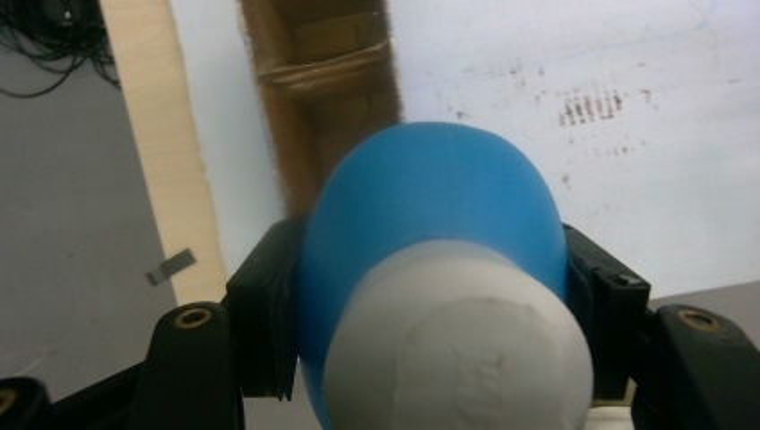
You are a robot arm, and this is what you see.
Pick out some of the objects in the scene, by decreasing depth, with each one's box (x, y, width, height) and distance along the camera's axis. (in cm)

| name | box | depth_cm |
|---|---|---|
| black cable | [0, 0, 120, 99] | 110.0 |
| brown cardboard box | [242, 0, 156, 215] | 32.5 |

